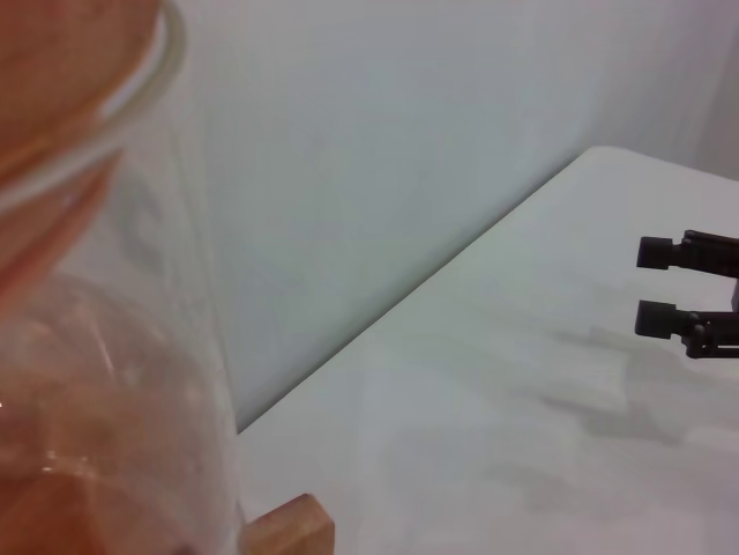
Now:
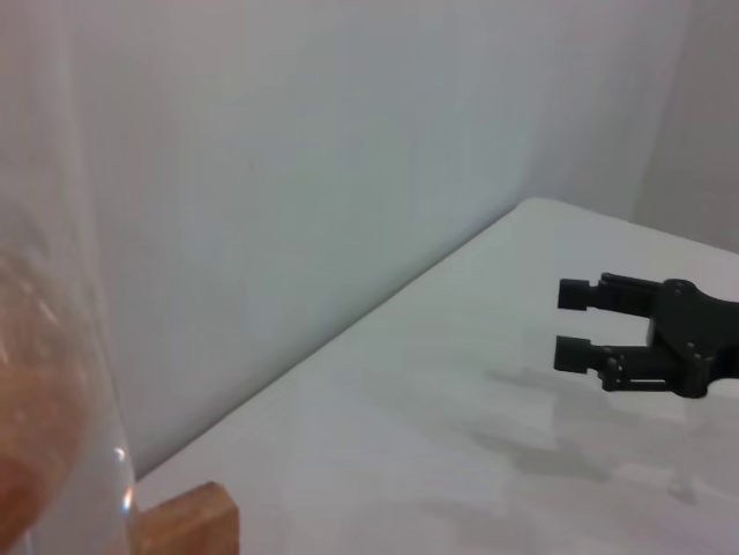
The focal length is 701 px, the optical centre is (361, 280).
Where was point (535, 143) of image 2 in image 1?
[604, 87]
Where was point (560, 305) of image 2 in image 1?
[639, 264]
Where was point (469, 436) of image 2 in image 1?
[537, 398]
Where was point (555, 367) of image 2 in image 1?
[636, 332]
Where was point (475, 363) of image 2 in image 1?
[541, 322]
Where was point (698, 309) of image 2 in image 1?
out of view
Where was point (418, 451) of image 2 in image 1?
[485, 413]
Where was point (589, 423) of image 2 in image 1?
[663, 386]
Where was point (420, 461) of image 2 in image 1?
[488, 424]
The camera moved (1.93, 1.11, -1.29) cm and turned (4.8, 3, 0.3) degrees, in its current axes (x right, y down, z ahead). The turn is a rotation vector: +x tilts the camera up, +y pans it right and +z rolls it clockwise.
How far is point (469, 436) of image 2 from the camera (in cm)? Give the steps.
In image 1: (537, 398)
Lens distortion: small
Without the rotation = (537, 398) rotated by (-4.8, -3, -0.3) degrees = (502, 457)
Shift in x = 502 - 469 = 33 px
Pixels from centre = 502 - 361 = 141 px
Depth = (focal length × move right - pixels from centre × move ahead) / shift = (701 × 1.93 - 141 × (-1.29)) / 33 = (1352.93 - (-181.89)) / 33 = 1534.82 / 33 = 46.5 cm
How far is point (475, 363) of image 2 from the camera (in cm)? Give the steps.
In image 1: (541, 322)
Lens distortion: small
Without the rotation = (541, 322) rotated by (-4.8, -3, -0.3) degrees = (504, 380)
Shift in x = 504 - 475 = 29 px
Pixels from centre = 504 - 361 = 143 px
Depth = (focal length × move right - pixels from centre × move ahead) / shift = (701 × 1.93 - 143 × (-1.29)) / 29 = (1352.93 - (-184.47)) / 29 = 1537.4 / 29 = 53.0 cm
